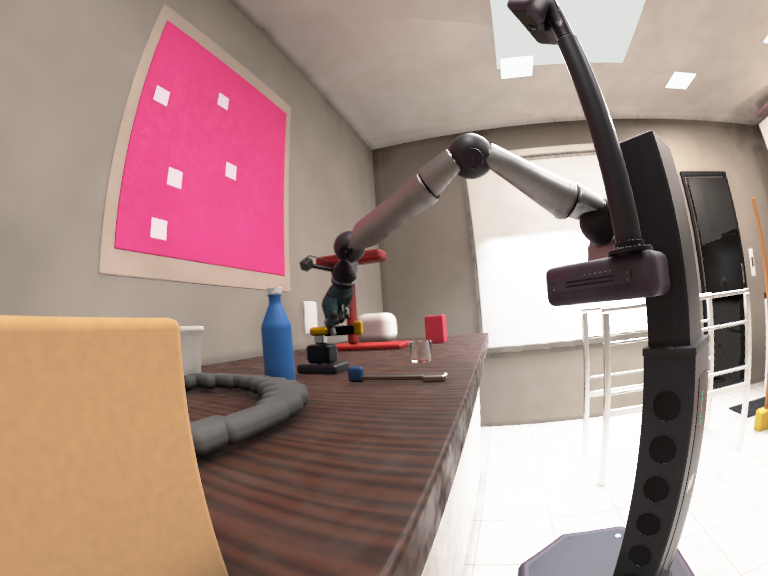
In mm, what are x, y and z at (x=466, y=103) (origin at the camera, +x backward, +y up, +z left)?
(-2462, 1501, -671)

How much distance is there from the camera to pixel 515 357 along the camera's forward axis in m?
2.695

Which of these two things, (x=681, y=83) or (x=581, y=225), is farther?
(x=681, y=83)

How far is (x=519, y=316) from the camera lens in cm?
265.3

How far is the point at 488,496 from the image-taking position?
155.7 cm

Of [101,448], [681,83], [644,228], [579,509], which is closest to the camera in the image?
[101,448]

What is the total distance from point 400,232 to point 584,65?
102.16 inches

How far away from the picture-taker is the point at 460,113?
2.616 m

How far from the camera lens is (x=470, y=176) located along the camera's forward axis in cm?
66.6

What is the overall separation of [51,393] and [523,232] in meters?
2.945

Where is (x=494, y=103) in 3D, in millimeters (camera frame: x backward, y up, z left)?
(-2447, 1519, -910)

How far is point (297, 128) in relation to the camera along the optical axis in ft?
6.188

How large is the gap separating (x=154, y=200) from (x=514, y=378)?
2761 millimetres

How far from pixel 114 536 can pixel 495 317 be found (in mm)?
2836

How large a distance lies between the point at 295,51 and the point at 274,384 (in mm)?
2067

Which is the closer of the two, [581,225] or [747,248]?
[581,225]

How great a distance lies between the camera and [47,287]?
57.7 cm

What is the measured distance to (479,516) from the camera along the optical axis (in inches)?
54.10

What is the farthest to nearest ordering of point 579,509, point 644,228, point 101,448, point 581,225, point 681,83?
point 681,83 > point 579,509 > point 581,225 > point 644,228 > point 101,448

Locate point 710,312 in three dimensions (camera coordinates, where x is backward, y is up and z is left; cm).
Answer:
(-155.7, -16.4, -218.7)

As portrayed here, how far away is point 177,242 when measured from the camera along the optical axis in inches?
40.78

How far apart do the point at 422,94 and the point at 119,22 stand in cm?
213.3

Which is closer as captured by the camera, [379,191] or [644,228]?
[644,228]
